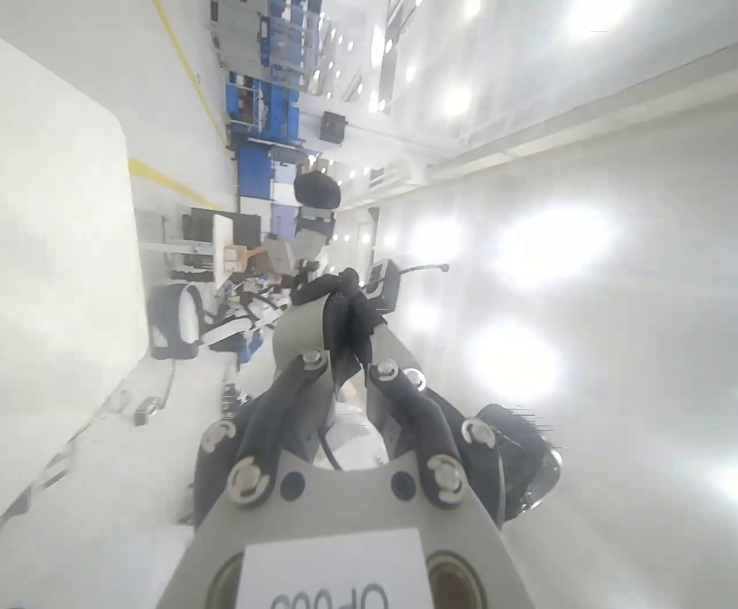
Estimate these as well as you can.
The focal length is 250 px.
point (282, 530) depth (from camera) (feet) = 0.2
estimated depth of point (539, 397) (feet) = 11.0
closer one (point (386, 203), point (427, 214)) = point (427, 214)
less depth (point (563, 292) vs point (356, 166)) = point (563, 292)
